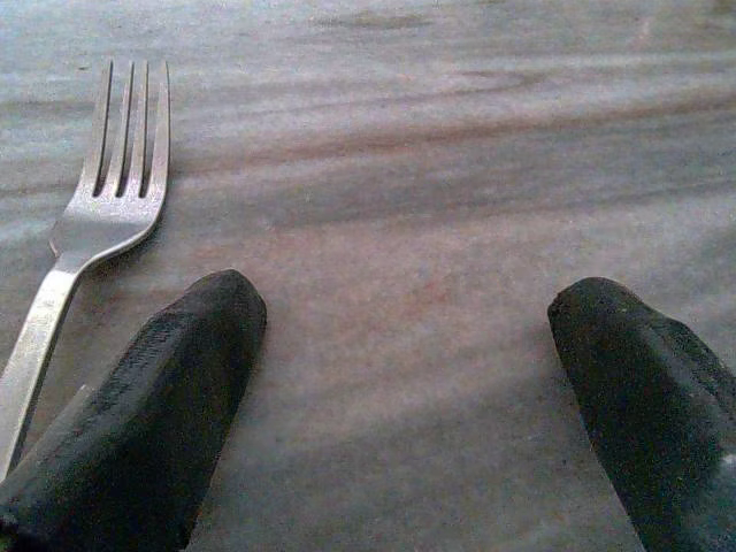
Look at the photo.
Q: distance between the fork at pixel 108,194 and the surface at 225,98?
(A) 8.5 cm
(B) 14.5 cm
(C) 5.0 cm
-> (C) 5.0 cm
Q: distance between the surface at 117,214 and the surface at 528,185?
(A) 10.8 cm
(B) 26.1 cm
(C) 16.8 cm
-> (A) 10.8 cm
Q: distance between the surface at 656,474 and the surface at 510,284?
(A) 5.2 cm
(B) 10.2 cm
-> (A) 5.2 cm
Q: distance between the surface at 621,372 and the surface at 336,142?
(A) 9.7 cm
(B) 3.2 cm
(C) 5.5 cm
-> (A) 9.7 cm
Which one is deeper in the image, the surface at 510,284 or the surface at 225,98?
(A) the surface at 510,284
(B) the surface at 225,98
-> (B) the surface at 225,98
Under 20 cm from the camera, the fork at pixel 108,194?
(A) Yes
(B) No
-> (A) Yes
